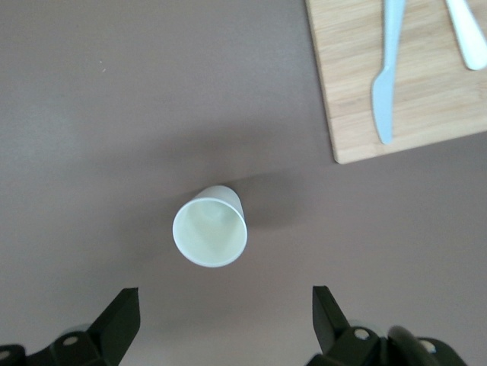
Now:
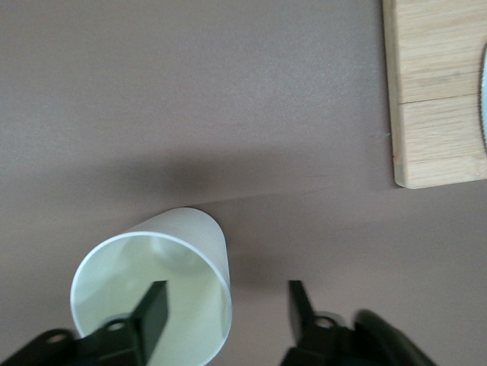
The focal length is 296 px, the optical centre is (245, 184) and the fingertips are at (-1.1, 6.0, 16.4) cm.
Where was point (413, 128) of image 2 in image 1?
[339, 130]
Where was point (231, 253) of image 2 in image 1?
[245, 208]
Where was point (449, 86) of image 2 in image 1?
[355, 106]
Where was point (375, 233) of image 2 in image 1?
[326, 190]
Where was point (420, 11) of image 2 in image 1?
[335, 67]
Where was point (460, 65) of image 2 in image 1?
[360, 94]
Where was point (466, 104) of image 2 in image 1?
[366, 115]
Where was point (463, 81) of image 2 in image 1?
[363, 103]
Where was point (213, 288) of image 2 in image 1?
[237, 225]
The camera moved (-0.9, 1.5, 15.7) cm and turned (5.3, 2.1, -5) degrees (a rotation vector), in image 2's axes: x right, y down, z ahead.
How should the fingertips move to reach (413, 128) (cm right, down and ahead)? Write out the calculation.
In image 1: (339, 130)
Lens distortion: small
With the camera's turn undone = (339, 130) rotated by (-5.3, -2.1, 5) degrees = (329, 166)
Parallax in x = 329 - 413 = -84 px
Pixels from centre = 329 - 245 = 84 px
Depth = (focal length × move right - pixels from centre × move ahead) / parallax = (296 × (-0.9) - 84 × 15.7) / (-84) = (-266.4 - 1318.8) / (-84) = -1585.2 / (-84) = 18.9 cm
Right of the camera ≈ 10.9 cm
Down from the camera ≈ -3.6 cm
From the fingertips = (right, down, depth) - fingertips = (10.9, -3.6, 18.9) - (-1.1, 6.0, 16.4) = (12.0, -9.6, 2.5) cm
Between the fingers? no
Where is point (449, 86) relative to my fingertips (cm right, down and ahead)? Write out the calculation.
In image 1: (355, 106)
Lens distortion: small
With the camera's turn undone = (355, 106) rotated by (-5.3, -2.1, 5) degrees = (346, 144)
Parallax in x = 346 - 449 = -103 px
Pixels from centre = 346 - 245 = 101 px
Depth = (focal length × move right - pixels from centre × move ahead) / parallax = (296 × (-0.9) - 101 × 15.7) / (-103) = (-266.4 - 1585.7) / (-103) = -1852.1 / (-103) = 18.0 cm
Right of the camera ≈ 12.6 cm
Down from the camera ≈ -6.1 cm
From the fingertips = (right, down, depth) - fingertips = (12.6, -6.1, 18.0) - (-1.1, 6.0, 16.4) = (13.7, -12.1, 1.6) cm
Between the fingers? no
